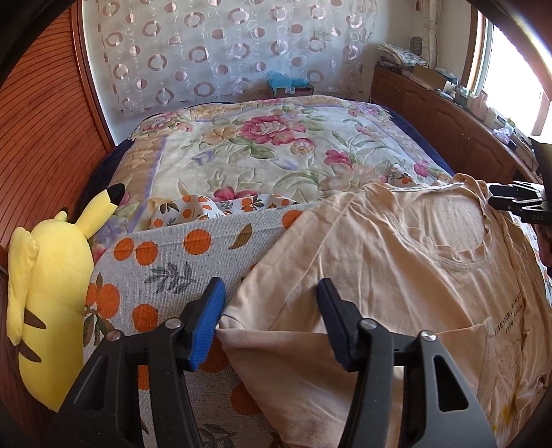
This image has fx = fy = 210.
Tell me: the spot at pixel <278, 82> or the spot at pixel <136, 201>, which is nearer the camera?
Answer:
The nearer one is the spot at pixel <136, 201>.
Between the spot at pixel <218, 412> and the peach T-shirt at <397, 248>, what's closest to the camera?
Answer:
the spot at pixel <218, 412>
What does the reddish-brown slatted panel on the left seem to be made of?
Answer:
Wood
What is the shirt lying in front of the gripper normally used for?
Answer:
Wearing on the upper body
From where this photo was taken, how far away is the spot at pixel <267, 126> in mm?
Answer:
About 771mm.
Estimate the distance between the camera and the orange-dotted blanket at <165, 254>. [mm]
Answer:
140mm, roughly.
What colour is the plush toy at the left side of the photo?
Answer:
The plush toy is yellow, with some black and brown markings.
